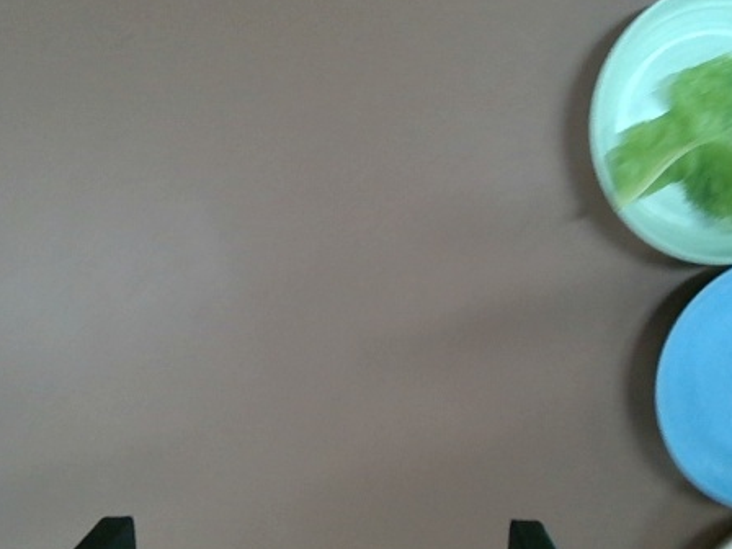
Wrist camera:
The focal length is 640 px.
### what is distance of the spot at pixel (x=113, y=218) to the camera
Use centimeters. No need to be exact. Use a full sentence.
The z-distance from the camera to the spot at pixel (x=113, y=218) is 47 centimeters.

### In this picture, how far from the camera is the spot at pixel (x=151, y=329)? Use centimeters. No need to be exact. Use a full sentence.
The camera is separated from the spot at pixel (x=151, y=329) by 47 centimeters.

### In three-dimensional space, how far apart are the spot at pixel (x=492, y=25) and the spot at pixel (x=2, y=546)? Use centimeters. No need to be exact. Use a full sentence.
The Euclidean distance from the spot at pixel (x=492, y=25) to the spot at pixel (x=2, y=546) measures 54 centimeters.

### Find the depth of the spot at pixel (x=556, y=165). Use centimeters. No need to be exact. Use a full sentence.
The distance from the camera to the spot at pixel (x=556, y=165) comes out to 48 centimeters.

